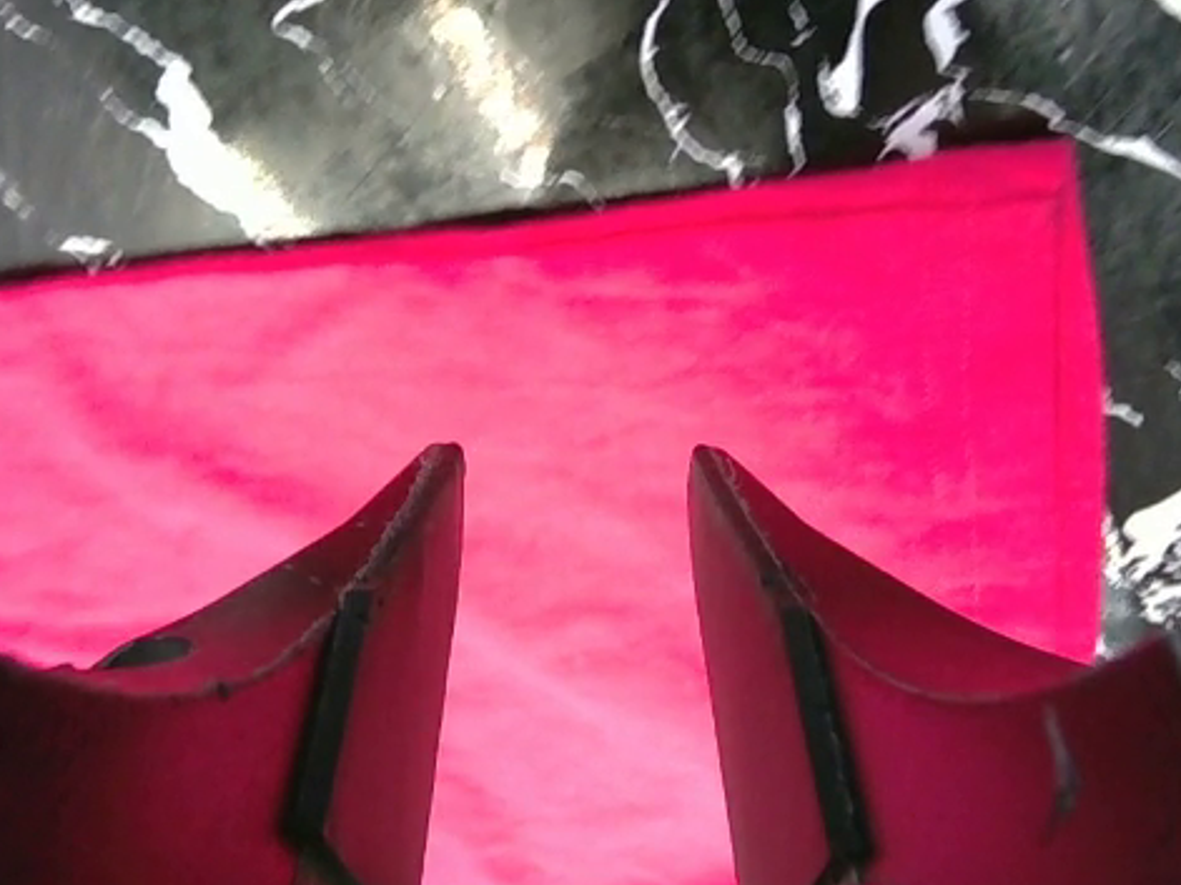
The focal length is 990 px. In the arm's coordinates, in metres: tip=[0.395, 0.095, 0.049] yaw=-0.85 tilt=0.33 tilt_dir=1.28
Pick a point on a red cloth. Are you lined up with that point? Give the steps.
Red cloth: pixel (48, 467)
Spot straight below the gripper: (613, 325)
Offset right in the image ≈ -0.135 m
Offset up in the image ≈ -0.053 m
Image right, in the arm's axes = (cos(yaw), sin(yaw)) = (cos(-0.85), sin(-0.85)) = (0.660, -0.751)
Image up, in the arm's axes = (-sin(yaw), cos(yaw)) = (0.751, 0.660)
Move = offset right × image right + offset up × image up = -0.135 × (0.660, -0.751) + (-0.053) × (0.751, 0.660) = (-0.129, 0.066) m
Goal = tip + move = (0.395, 0.095) + (-0.129, 0.066) = (0.266, 0.161) m
Distance to move = √((-0.129)² + 0.066²) = 0.145 m
Lined up (within 0.02 m)? 0.145 ≥ 0.02, so no
